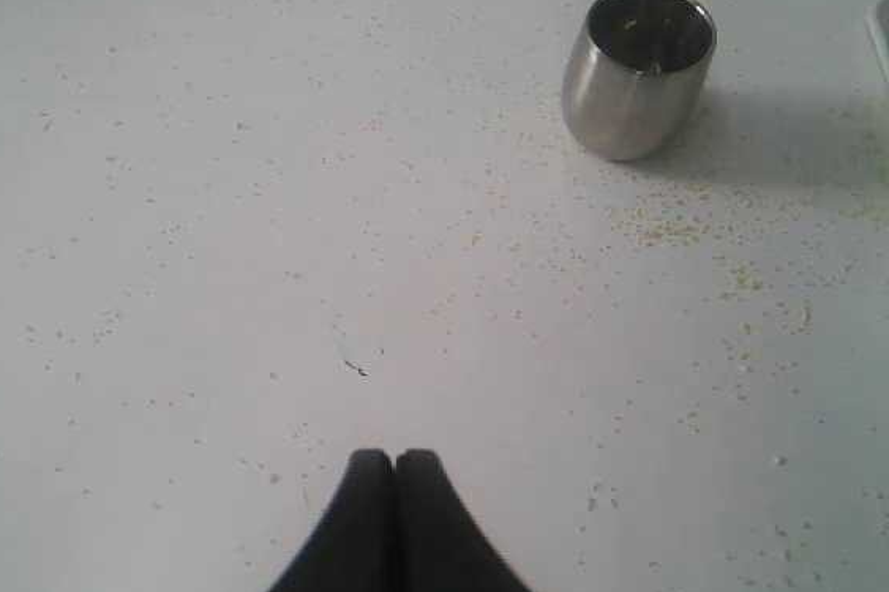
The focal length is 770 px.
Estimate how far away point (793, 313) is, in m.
0.408
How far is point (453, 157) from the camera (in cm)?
46.6
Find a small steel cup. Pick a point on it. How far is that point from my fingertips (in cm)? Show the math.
Where the fingertips would meet: at (391, 506), depth ≈ 12.0 cm
Small steel cup: at (627, 30), depth ≈ 44.0 cm
Ahead = object depth - fingertip depth = 44.0 - 12.0 = 32.0 cm
Right of the fingertips ≈ 13.7 cm
Down from the fingertips ≈ -18.3 cm
Total distance = √(ahead² + right² + down²) = √(32.0² + 13.7² + (-18.3)²) = 39.3 cm
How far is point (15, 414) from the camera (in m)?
0.392
